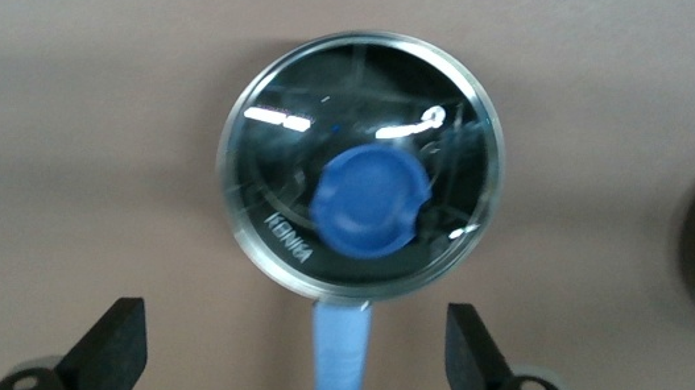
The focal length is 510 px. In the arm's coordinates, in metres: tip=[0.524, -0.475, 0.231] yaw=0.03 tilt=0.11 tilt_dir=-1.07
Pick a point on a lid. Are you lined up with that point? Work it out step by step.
Lid: pixel (360, 149)
Where the gripper would land: (298, 188)
Offset right in the image ≈ 0.033 m
Offset up in the image ≈ 0.037 m
Image right, in the arm's axes = (cos(yaw), sin(yaw)) = (cos(0.03), sin(0.03)) = (1.000, 0.030)
Image up, in the arm's axes = (-sin(yaw), cos(yaw)) = (-0.030, 1.000)
Move = offset right × image right + offset up × image up = 0.033 × (1.000, 0.030) + 0.037 × (-0.030, 1.000) = (0.032, 0.038) m
Target = tip + move = (0.524, -0.475) + (0.032, 0.038) = (0.556, -0.437) m
Distance to move = √(0.032² + 0.038²) = 0.050 m
Lined up (within 0.02 m)? 0.050 ≥ 0.02, so no
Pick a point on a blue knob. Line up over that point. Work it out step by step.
Blue knob: pixel (372, 191)
Where the gripper would land: (298, 188)
Offset right in the image ≈ 0.038 m
Offset up in the image ≈ 0.015 m
Image right, in the arm's axes = (cos(yaw), sin(yaw)) = (cos(0.03), sin(0.03)) = (1.000, 0.030)
Image up, in the arm's axes = (-sin(yaw), cos(yaw)) = (-0.030, 1.000)
Move = offset right × image right + offset up × image up = 0.038 × (1.000, 0.030) + 0.015 × (-0.030, 1.000) = (0.038, 0.016) m
Target = tip + move = (0.524, -0.475) + (0.038, 0.016) = (0.562, -0.459) m
Distance to move = √(0.038² + 0.016²) = 0.041 m
Lined up before the move (within 0.02 m)? 0.041 ≥ 0.02, so no
